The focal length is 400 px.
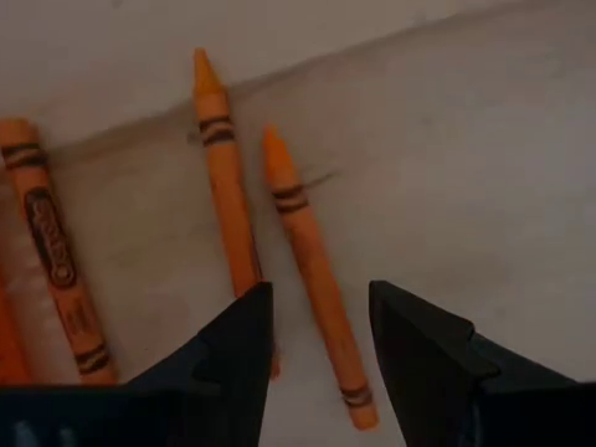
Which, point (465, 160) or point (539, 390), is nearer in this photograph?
point (539, 390)

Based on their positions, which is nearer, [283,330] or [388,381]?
[388,381]

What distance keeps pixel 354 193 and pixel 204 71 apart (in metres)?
0.05

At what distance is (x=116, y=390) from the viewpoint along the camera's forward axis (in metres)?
0.03

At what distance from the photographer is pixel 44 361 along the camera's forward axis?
12.1cm

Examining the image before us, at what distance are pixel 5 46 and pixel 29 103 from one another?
1.5 centimetres

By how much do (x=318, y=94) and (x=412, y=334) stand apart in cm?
6.7

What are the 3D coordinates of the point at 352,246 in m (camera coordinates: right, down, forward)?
(0.016, 0.007, 0.117)

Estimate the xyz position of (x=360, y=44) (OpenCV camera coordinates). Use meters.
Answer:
(0.017, -0.048, 0.107)

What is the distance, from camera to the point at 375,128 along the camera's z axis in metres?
0.11

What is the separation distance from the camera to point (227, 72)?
0.11m

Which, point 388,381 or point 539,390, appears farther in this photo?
point 388,381

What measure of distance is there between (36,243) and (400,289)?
9.7 centimetres

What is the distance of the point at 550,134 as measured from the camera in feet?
0.37

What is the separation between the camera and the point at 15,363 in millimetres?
113

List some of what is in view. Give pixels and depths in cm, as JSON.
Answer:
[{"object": "thin orange wax crayon", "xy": [312, 273], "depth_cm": 11.2}, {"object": "wooden table", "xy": [535, 148], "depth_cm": 11.3}]

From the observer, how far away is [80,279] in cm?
11.4

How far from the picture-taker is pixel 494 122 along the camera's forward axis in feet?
0.36
